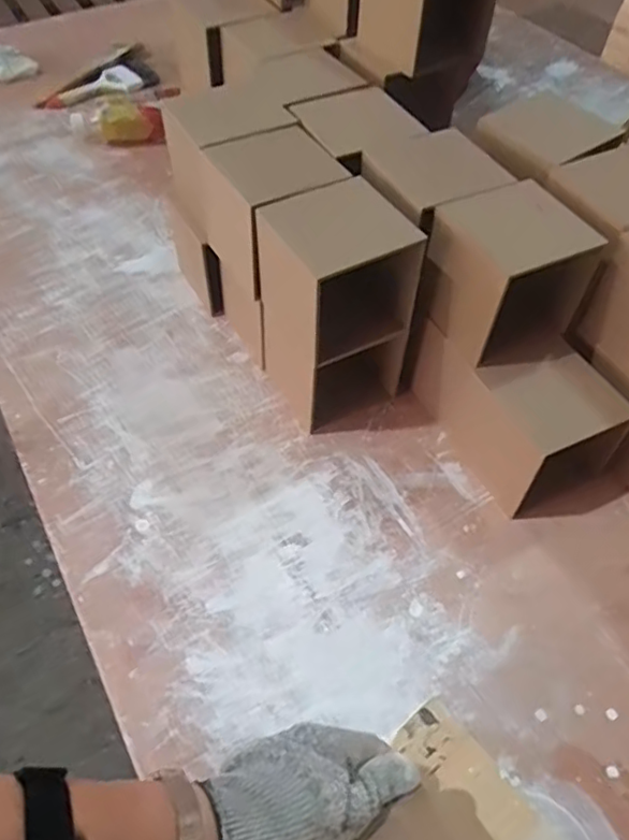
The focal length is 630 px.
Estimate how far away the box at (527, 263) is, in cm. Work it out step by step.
Edges: (520, 181), (520, 356)
Physical size ~ 16.6 cm
Size in the image = 356 - 181 = 175 px
Distance from the camera = focal length * physical size / size in the image = 630 * 16.6 / 175 = 59.8 cm
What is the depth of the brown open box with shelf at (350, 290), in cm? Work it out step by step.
Edges: (340, 181), (340, 416)
Physical size ~ 23.9 cm
Size in the image = 416 - 181 = 235 px
Distance from the camera = focal length * physical size / size in the image = 630 * 23.9 / 235 = 64.1 cm
